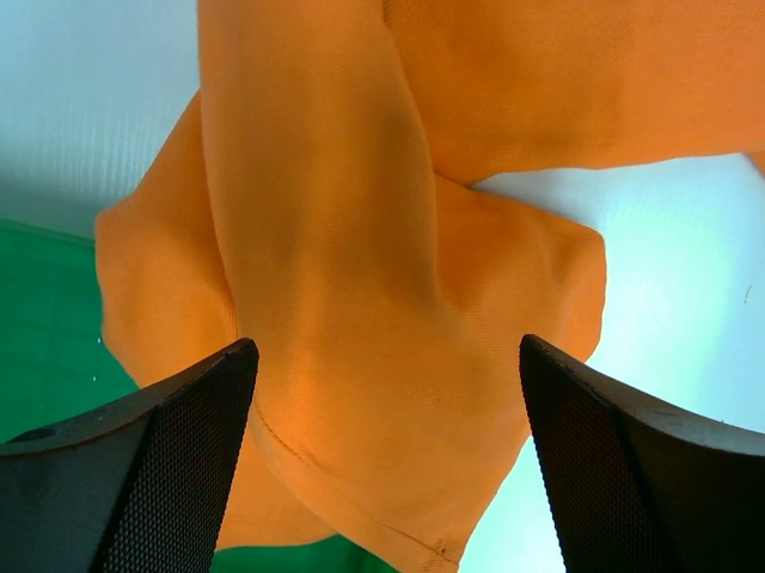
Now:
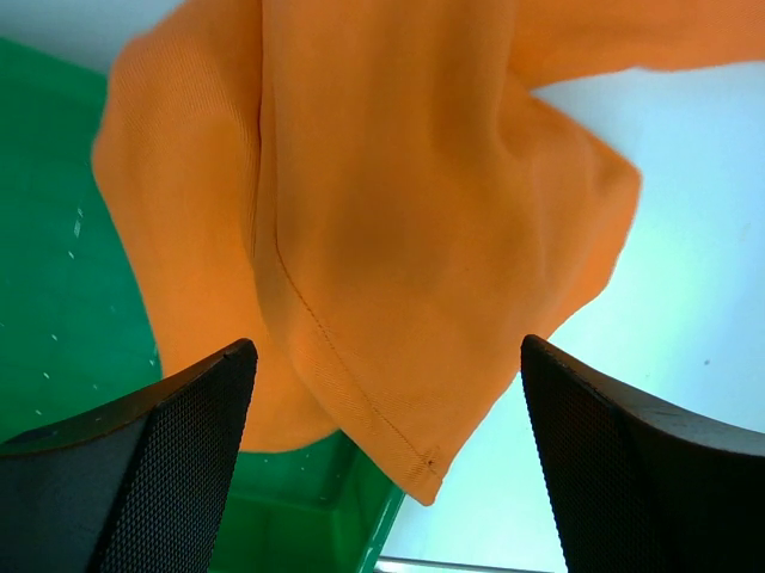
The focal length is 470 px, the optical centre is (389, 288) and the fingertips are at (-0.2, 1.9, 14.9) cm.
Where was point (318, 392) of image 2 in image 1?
[314, 507]
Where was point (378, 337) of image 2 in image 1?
[368, 462]
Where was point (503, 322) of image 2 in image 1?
[488, 430]
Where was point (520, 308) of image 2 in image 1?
[502, 418]
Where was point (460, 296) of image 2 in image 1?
[440, 418]
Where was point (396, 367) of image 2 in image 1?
[391, 482]
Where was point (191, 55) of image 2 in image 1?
[166, 244]
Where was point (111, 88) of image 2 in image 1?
[102, 274]
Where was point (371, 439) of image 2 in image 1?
[379, 546]
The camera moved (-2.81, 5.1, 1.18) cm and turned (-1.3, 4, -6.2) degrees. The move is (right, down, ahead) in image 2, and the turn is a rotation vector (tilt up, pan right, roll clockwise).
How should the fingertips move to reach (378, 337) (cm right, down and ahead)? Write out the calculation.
In image 1: (368, 462)
Lens distortion: small
Corrected for the turn = (368, 462) rotated by (1.3, -4, 6.2) degrees = (317, 446)
Parallax in y = 446 - 337 = 109 px
Pixels from centre = 446 - 288 = 158 px
Depth = (focal length × move down - pixels from centre × move ahead) / parallax = (470 × 5.1 - 158 × 1.18) / 109 = (2397 - 186.44) / 109 = 2210.56 / 109 = 20.3 cm
Right of the camera = (x - centre x) × depth / focal length = (378 - 389) × 20.3 / 470 = -0.5 cm
Down from the camera = (y - centre y) × depth / focal length = (337 - 288) × 20.3 / 470 = 2.1 cm
From the fingertips = (right, down, depth) - fingertips = (-0.5, 2.1, 20.3) - (-0.2, 1.9, 14.9) = (-0.3, 0.2, 5.4) cm
Would the fingertips close on that exact spot? no
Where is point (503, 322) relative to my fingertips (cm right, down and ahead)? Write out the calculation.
In image 1: (488, 430)
Lens distortion: small
Corrected for the turn = (488, 430) rotated by (1.3, -4, 6.2) degrees = (439, 425)
Parallax in y = 425 - 322 = 103 px
Pixels from centre = 425 - 288 = 137 px
Depth = (focal length × move down - pixels from centre × move ahead) / parallax = (470 × 5.1 - 137 × 1.18) / 103 = (2397 - 161.66) / 103 = 2235.34 / 103 = 21.7 cm
Right of the camera = (x - centre x) × depth / focal length = (503 - 389) × 21.7 / 470 = 5.3 cm
Down from the camera = (y - centre y) × depth / focal length = (322 - 288) × 21.7 / 470 = 1.6 cm
From the fingertips = (right, down, depth) - fingertips = (5.3, 1.6, 21.7) - (-0.2, 1.9, 14.9) = (5.5, -0.3, 6.8) cm
Would the fingertips close on that exact spot? no
